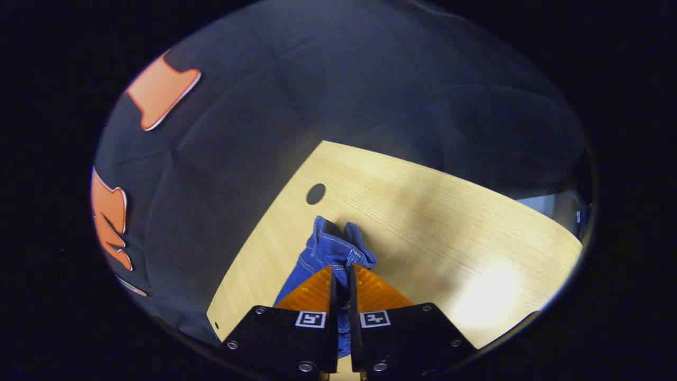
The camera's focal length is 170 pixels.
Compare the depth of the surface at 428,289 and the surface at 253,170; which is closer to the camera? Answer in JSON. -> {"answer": "surface at 428,289"}
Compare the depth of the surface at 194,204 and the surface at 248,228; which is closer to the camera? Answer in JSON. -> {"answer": "surface at 194,204"}
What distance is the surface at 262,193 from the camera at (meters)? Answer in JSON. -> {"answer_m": 0.347}
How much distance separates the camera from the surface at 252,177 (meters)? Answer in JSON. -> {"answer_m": 0.309}
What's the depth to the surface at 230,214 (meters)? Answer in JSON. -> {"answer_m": 0.310}
